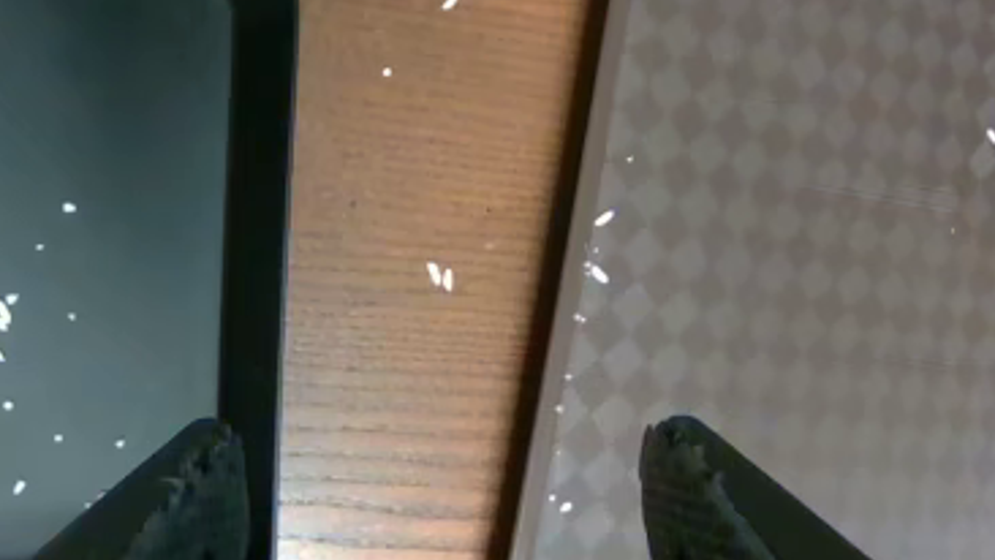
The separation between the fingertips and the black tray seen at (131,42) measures 6.4 inches.
